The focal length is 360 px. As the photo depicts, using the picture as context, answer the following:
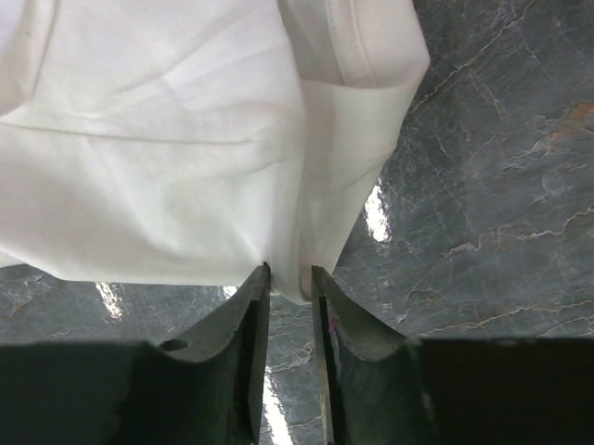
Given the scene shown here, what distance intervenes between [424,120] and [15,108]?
0.526 ft

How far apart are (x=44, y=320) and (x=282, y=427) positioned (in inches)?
5.39

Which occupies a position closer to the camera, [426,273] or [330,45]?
[330,45]

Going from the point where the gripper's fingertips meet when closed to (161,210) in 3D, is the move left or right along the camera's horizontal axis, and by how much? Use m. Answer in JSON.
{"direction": "left", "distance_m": 0.055}

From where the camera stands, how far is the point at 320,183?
0.15 meters

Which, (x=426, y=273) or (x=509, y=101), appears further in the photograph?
(x=426, y=273)

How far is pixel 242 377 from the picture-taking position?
0.08 meters

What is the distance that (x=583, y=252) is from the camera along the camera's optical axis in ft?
0.51

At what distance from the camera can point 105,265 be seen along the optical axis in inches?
6.40

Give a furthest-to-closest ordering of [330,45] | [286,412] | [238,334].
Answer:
[286,412], [330,45], [238,334]

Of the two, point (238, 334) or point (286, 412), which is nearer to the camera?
point (238, 334)

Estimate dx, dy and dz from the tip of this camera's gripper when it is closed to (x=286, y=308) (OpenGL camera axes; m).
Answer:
(-0.002, -0.019, -0.023)

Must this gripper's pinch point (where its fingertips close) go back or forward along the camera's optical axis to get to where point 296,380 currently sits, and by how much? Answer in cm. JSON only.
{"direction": "forward", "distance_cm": 3.8}

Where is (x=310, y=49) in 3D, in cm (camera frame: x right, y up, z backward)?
(0.6, 6.4, -13.2)

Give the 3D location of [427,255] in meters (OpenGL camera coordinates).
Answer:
(0.058, -0.014, -0.159)

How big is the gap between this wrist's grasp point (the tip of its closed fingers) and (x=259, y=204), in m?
0.03

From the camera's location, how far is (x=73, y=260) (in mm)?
161

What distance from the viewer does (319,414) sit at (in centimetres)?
19.5

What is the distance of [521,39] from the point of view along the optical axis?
128 mm

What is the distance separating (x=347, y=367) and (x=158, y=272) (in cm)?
12.3

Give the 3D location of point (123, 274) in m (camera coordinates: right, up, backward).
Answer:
(-0.078, -0.024, -0.164)

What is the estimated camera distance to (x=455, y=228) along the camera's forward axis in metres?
0.15

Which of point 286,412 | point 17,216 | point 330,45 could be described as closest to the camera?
point 330,45

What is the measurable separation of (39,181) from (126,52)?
67 mm

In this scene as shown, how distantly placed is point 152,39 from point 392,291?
0.466 ft

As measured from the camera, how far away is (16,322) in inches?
7.14

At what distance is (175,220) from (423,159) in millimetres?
106
